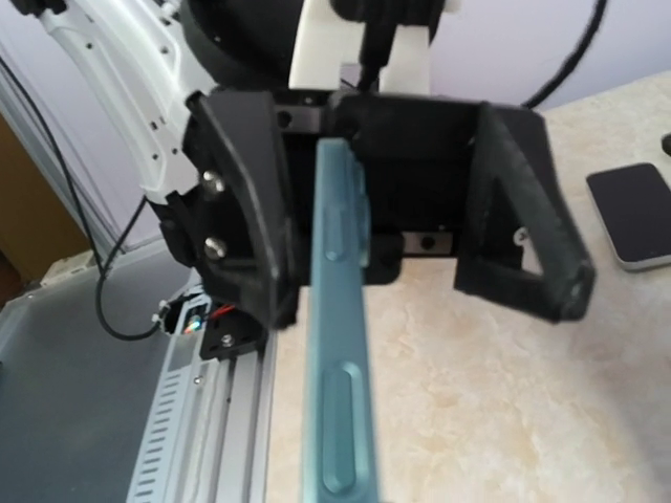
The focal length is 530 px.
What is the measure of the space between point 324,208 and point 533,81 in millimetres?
659

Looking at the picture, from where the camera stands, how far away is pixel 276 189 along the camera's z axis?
12.1 centimetres

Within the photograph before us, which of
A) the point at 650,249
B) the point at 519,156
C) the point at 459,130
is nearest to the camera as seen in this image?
the point at 519,156

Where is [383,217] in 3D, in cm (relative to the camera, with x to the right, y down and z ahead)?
(1.9, -1.2, 19.0)

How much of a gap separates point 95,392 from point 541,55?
0.674m

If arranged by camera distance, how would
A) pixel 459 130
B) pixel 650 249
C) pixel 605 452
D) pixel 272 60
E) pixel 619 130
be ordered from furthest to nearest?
1. pixel 619 130
2. pixel 650 249
3. pixel 605 452
4. pixel 272 60
5. pixel 459 130

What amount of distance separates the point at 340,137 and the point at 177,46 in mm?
183

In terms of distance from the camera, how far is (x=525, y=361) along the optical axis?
371mm

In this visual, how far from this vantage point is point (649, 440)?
0.285m

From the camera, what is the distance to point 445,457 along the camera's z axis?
33.6 cm

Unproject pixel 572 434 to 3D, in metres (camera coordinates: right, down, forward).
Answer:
(0.153, 0.115, 0.310)

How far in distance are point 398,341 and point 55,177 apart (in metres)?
0.558

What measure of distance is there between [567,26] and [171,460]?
26.37 inches

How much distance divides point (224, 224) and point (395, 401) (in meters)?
0.271

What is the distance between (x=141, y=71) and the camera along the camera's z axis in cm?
31.9

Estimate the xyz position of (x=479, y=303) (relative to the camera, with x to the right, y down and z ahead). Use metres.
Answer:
(0.124, 0.043, 0.435)

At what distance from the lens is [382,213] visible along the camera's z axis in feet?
0.620

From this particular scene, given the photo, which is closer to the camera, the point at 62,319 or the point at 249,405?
the point at 249,405

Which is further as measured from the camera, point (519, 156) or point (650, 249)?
point (650, 249)

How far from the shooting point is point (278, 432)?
1.344 feet

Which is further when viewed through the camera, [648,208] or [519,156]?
[648,208]

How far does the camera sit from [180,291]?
63.7cm

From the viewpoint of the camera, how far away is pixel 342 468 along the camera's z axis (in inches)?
2.31
